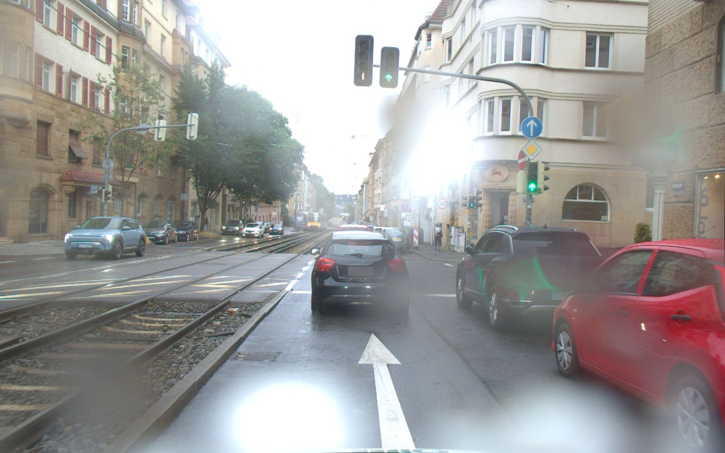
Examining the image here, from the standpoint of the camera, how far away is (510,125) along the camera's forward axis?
28997mm

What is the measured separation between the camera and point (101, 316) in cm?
1036

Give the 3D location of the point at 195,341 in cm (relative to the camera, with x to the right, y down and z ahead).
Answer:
(-238, 156, 838)

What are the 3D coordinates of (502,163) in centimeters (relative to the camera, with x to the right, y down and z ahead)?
(649, -274, 2949)

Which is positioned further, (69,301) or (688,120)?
(688,120)

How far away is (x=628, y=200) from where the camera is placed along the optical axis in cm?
2941

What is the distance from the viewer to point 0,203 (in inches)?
1341

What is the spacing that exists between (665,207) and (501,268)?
6236 mm

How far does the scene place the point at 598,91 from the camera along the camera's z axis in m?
29.4

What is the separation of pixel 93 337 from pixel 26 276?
8135 millimetres

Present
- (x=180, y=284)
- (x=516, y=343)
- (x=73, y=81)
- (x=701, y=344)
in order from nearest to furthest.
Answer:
(x=701, y=344) < (x=516, y=343) < (x=180, y=284) < (x=73, y=81)

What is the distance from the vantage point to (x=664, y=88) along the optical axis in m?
13.6

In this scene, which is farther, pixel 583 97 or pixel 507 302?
pixel 583 97

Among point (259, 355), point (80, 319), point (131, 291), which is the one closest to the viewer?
point (259, 355)

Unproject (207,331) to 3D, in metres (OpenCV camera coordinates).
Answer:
(-2.42, 1.56, 9.17)

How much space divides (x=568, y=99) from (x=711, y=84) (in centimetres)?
1808

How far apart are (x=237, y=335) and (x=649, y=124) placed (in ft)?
35.4

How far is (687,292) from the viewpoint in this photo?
14.7ft

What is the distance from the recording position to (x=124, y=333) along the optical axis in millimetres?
8964

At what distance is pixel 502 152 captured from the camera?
29.1 m

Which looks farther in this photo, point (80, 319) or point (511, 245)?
point (80, 319)

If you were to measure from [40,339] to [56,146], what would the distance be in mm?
29569

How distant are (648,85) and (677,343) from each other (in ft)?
37.4
